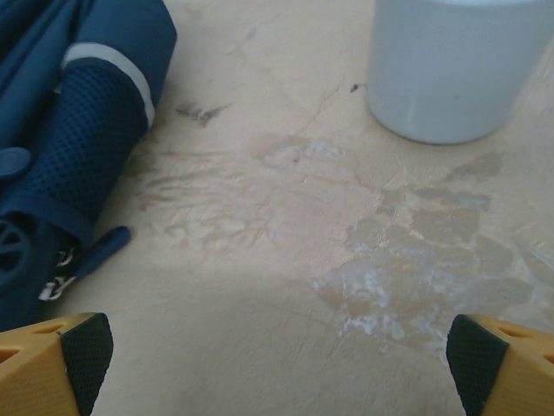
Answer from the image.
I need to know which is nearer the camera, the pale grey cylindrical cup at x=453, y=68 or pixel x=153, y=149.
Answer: pale grey cylindrical cup at x=453, y=68
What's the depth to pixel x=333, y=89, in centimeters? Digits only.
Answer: 21.5
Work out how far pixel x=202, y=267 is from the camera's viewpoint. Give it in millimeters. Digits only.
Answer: 153
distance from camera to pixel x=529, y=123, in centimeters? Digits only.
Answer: 18.2
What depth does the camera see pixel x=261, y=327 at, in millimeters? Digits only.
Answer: 135
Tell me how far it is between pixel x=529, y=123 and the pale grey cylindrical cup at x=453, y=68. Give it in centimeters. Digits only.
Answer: 7.5
